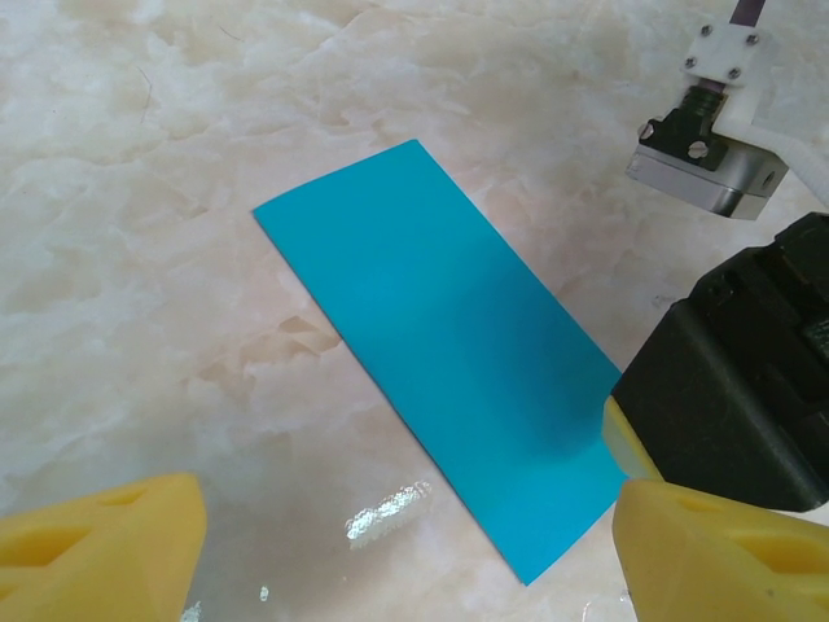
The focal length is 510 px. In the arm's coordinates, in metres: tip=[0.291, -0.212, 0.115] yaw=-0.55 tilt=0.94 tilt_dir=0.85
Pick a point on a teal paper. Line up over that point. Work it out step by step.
Teal paper: at (499, 382)
Spot straight below the gripper: (343, 534)
Offset right in the picture ≈ 0.063 m
Offset up in the picture ≈ 0.061 m
Picture right, in the arm's axes = (cos(yaw), sin(yaw)) = (cos(-0.55), sin(-0.55)) = (0.853, -0.523)
Picture up, in the arm's axes = (-sin(yaw), cos(yaw)) = (0.523, 0.853)
Move = offset right × picture right + offset up × picture up = 0.063 × (0.853, -0.523) + 0.061 × (0.523, 0.853) = (0.086, 0.019) m
New position = tip + move = (0.291, -0.212) + (0.086, 0.019) = (0.377, -0.193) m
Distance to move = √(0.086² + 0.019²) = 0.088 m
Lined up to begin with (within 0.02 m)? 0.088 ≥ 0.02, so no
